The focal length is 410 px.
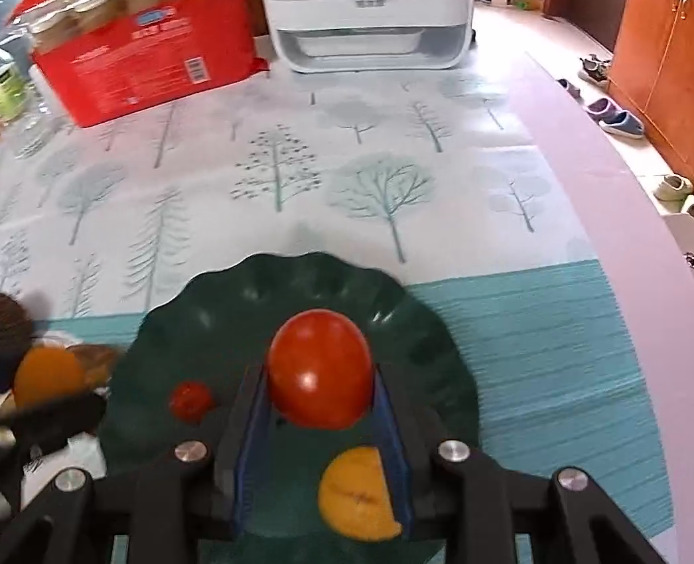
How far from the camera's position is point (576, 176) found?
1.156 feet

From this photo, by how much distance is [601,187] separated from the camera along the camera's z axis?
34.4 cm

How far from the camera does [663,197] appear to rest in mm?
1232

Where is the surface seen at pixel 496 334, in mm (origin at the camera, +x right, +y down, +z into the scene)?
(107, 37, 273)

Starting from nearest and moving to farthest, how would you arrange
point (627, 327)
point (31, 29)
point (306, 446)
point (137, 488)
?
point (137, 488), point (306, 446), point (627, 327), point (31, 29)

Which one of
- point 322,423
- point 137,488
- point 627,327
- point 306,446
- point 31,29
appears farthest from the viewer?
point 31,29

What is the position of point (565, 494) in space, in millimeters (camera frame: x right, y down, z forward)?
(45, 43, 65)

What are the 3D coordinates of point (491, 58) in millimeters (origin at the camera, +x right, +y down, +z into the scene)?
(210, -311, 483)

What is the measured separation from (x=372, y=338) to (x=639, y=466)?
220 millimetres

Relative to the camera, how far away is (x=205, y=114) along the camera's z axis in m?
0.445

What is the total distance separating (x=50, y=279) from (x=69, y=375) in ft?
0.923

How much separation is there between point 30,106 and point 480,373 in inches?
27.50

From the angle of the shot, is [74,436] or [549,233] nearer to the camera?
[74,436]

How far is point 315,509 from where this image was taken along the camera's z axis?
21.2 centimetres

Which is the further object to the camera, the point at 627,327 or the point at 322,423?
the point at 627,327

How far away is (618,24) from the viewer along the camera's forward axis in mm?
1764

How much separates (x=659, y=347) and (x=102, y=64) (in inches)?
25.94

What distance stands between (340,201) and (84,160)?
1.142ft

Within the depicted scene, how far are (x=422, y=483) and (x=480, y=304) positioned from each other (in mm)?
229

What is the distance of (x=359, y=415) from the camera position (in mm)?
115

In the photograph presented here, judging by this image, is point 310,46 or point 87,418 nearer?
point 87,418

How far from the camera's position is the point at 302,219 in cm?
34.1

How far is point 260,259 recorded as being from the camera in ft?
0.940
